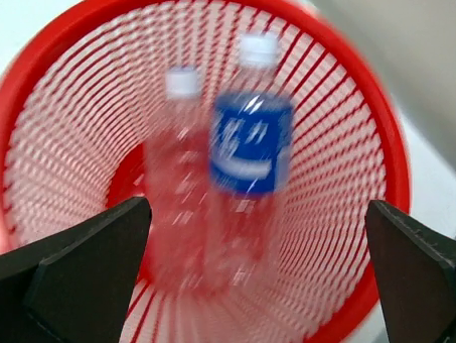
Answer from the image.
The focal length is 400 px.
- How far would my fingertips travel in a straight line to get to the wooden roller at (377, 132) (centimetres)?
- I don't see any wooden roller in this image.
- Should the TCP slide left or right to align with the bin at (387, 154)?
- Right
